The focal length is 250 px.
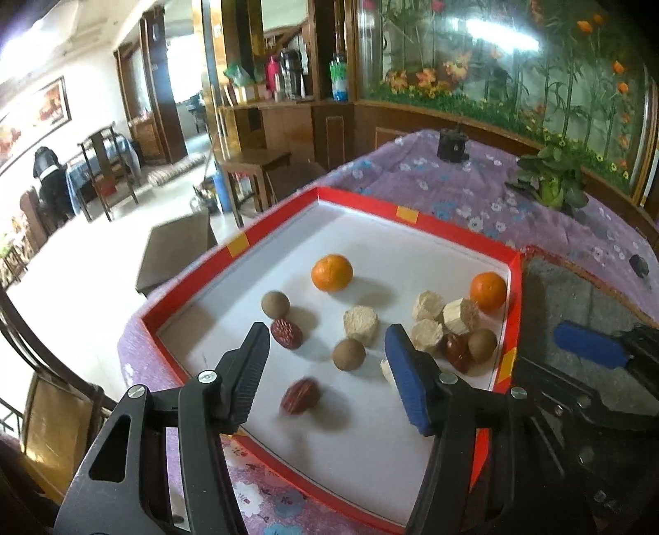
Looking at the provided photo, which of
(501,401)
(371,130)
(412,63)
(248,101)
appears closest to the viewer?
(501,401)

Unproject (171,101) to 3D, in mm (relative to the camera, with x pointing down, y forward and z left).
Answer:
(-2229, 2359, 2071)

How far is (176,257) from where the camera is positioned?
0.69m

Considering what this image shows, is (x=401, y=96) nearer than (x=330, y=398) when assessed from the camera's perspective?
No

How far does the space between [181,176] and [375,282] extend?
3054 millimetres

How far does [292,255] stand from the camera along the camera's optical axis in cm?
25.3

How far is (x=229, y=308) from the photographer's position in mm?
206

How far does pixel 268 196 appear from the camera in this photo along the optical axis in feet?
4.19

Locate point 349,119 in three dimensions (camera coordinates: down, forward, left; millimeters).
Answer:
(-870, 1292, -131)

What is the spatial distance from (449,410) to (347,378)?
0.10 meters

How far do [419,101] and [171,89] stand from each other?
317.9 cm

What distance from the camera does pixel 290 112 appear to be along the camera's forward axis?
1.30 m

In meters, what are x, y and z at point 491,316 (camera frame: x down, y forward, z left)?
(0.041, 0.184, -0.143)

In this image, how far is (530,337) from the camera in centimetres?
16.4

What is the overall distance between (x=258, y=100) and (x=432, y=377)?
197.6 cm

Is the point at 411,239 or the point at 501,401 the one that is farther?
the point at 411,239

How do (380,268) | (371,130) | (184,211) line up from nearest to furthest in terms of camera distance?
(380,268) → (371,130) → (184,211)

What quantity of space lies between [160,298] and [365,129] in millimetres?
1443

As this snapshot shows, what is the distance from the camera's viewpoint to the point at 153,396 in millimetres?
65

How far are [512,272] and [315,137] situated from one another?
1409mm

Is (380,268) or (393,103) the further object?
(393,103)

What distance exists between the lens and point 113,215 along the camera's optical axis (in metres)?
2.03

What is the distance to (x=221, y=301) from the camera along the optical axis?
0.21 m
